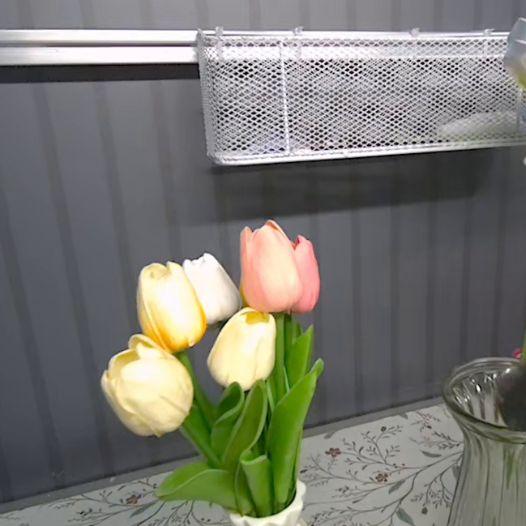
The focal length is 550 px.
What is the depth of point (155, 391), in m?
0.24
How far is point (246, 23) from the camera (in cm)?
57.5
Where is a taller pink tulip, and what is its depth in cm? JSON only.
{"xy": [309, 267], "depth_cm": 31.3}
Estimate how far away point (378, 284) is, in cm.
73.4
